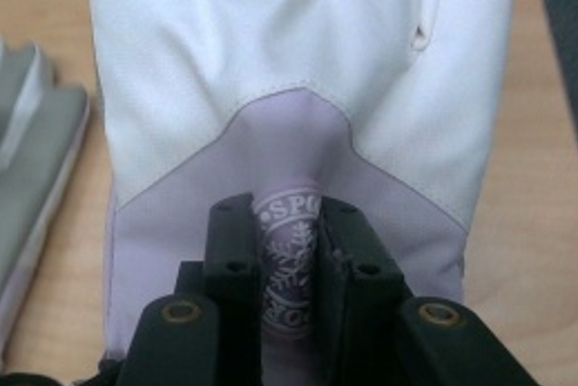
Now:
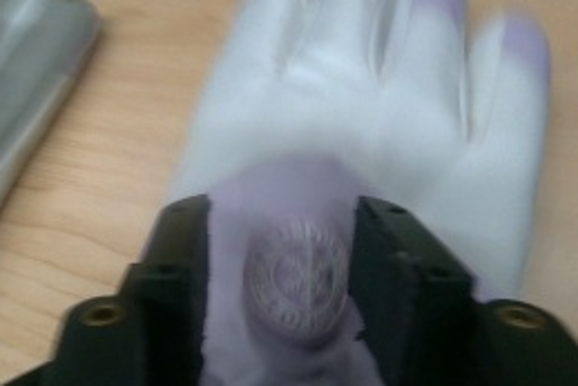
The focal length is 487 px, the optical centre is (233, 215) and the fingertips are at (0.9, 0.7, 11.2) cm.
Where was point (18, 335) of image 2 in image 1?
[75, 368]
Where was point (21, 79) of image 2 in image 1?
[40, 158]
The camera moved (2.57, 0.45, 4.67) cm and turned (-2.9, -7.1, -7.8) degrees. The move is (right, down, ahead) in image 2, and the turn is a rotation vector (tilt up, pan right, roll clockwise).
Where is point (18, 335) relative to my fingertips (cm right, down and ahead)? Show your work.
Same point in image 1: (75, 368)
Lens distortion: small
With the camera's turn undone = (75, 368) rotated by (2.9, 7.1, 7.8) degrees = (124, 319)
Parallax in x = 124 − 18 = 106 px
Pixels from centre = 124 − 233 = -109 px
Depth = (focal length × move right − pixels from centre × move ahead) ÷ parallax = (487 × 2.57 − (-109) × 4.67) ÷ 106 = (1251.59 − (-509.03)) ÷ 106 = 1760.62 ÷ 106 = 16.6 cm
Right of the camera = (x − centre x) × depth ÷ focal length = (18 − 233) × 16.6 ÷ 487 = -7.3 cm
Down from the camera = (y − centre y) × depth ÷ focal length = (335 − 215) × 16.6 ÷ 487 = 4.1 cm
Offset = (right, down, depth) − fingertips = (-7.3, 4.1, 16.6) − (0.9, 0.7, 11.2) = (-8.2, 3.4, 5.4) cm
Would the fingertips close on that exact spot? no
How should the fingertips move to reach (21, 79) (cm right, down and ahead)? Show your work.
Same point in image 1: (40, 158)
Lens distortion: small
With the camera's turn undone = (40, 158) rotated by (2.9, 7.1, 7.8) degrees = (116, 115)
Parallax in x = 116 − 21 = 95 px
Pixels from centre = 116 − 233 = -117 px
Depth = (focal length × move right − pixels from centre × move ahead) ÷ parallax = (487 × 2.57 − (-117) × 4.67) ÷ 95 = (1251.59 − (-546.39)) ÷ 95 = 1797.98 ÷ 95 = 18.9 cm
Right of the camera = (x − centre x) × depth ÷ focal length = (21 − 233) × 18.9 ÷ 487 = -8.2 cm
Down from the camera = (y − centre y) × depth ÷ focal length = (79 − 215) × 18.9 ÷ 487 = -5.3 cm
Offset = (right, down, depth) − fingertips = (-8.2, -5.3, 18.9) − (0.9, 0.7, 11.2) = (-9.1, -6.0, 7.7) cm
Would the fingertips close on that exact spot? no
